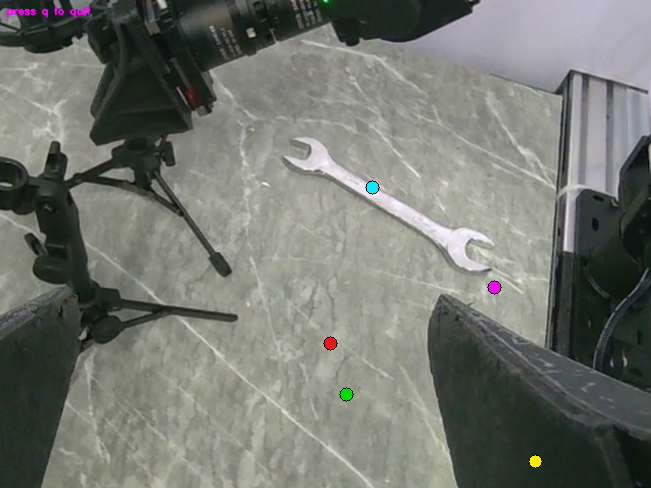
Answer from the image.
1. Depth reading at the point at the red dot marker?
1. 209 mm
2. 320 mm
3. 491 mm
3. 491 mm
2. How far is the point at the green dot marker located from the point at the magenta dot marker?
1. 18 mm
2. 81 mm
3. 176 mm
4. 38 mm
3. 176 mm
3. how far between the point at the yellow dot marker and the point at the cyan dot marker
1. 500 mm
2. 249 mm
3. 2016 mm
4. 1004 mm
1. 500 mm
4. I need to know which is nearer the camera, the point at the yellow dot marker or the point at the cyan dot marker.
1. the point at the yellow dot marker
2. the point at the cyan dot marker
1. the point at the yellow dot marker
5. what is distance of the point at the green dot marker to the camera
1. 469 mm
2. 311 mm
1. 469 mm
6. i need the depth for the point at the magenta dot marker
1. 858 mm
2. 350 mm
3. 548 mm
3. 548 mm
